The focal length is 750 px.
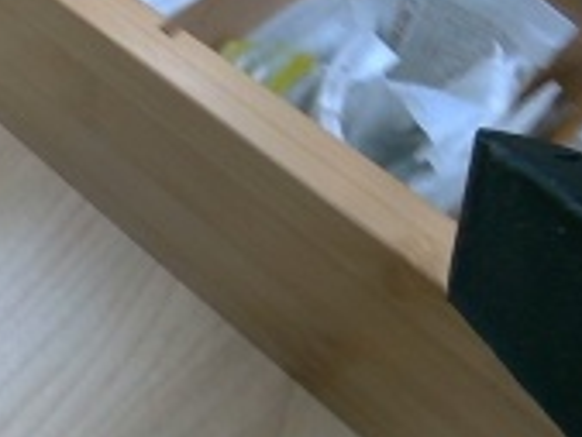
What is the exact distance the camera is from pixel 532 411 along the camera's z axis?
0.131 meters

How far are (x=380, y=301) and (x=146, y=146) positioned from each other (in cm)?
6.0

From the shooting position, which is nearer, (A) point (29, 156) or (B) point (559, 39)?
(B) point (559, 39)

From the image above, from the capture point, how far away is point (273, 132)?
0.139 meters

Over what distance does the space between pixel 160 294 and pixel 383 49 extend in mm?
84

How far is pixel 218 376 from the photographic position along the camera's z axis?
0.627 ft

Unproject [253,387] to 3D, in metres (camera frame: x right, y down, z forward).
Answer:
(-0.010, 0.042, 0.192)

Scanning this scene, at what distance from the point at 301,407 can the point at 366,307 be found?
5.3 centimetres

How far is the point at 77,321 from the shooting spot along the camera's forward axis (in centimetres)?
19.0

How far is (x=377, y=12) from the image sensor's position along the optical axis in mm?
198

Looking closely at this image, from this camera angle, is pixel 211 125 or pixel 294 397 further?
pixel 294 397

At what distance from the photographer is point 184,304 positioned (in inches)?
7.82

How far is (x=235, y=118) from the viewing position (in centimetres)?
13.9

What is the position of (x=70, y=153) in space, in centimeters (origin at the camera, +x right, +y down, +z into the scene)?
(-5.9, -1.8, 19.5)

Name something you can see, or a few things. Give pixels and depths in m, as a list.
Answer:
- box wall [204,177]: 0.157 m

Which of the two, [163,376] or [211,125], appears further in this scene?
[163,376]

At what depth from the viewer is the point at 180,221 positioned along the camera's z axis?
17.8cm

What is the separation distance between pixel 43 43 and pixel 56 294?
6.8 centimetres
